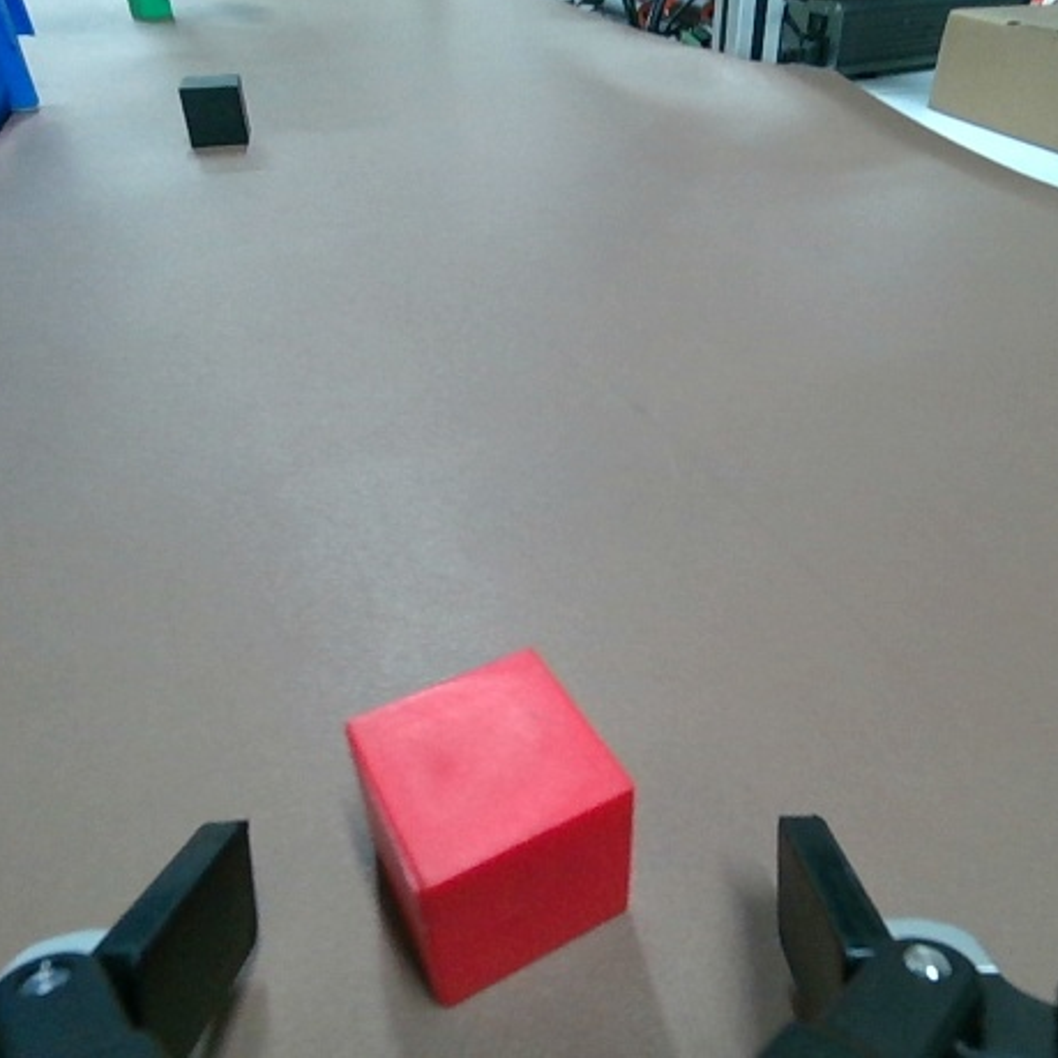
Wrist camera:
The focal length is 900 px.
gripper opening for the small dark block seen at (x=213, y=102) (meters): 0.04
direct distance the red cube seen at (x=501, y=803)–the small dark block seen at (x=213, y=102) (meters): 0.55
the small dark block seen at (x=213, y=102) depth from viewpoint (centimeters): 54
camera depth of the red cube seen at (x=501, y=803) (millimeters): 135
